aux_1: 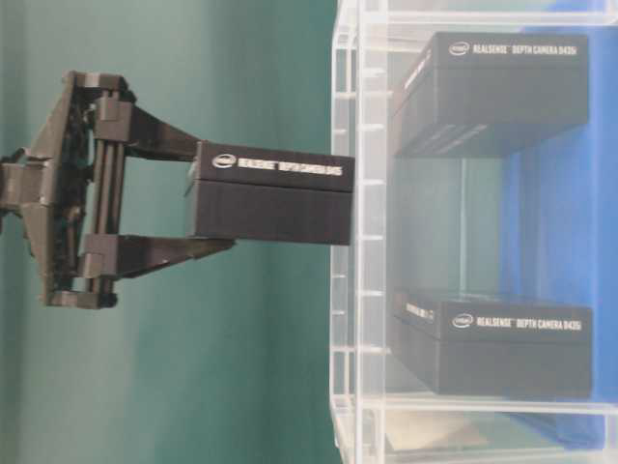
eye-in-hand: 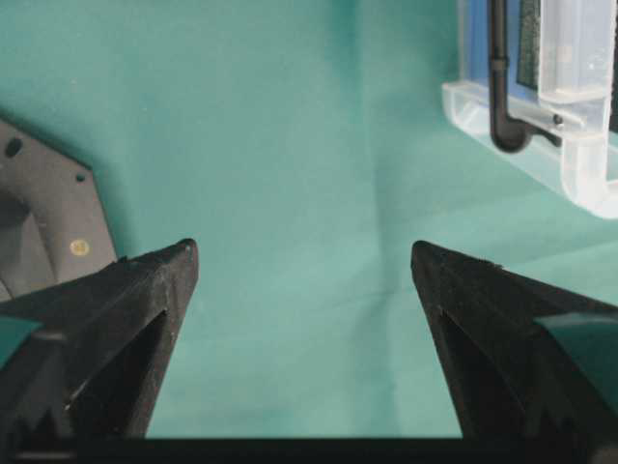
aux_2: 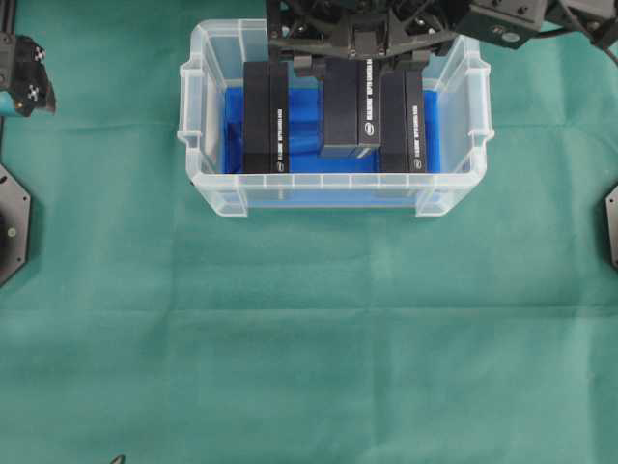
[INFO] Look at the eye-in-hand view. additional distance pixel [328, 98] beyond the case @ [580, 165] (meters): 0.14
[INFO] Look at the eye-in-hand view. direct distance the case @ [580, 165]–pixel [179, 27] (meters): 0.24
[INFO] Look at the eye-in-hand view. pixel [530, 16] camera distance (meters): 0.31
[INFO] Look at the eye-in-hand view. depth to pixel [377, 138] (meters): 0.42
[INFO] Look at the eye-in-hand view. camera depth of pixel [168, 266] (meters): 0.14
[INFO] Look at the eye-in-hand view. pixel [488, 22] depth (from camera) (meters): 0.31
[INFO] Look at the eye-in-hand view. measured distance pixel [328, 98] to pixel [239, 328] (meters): 0.18
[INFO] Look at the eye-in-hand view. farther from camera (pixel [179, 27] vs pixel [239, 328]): pixel [239, 328]
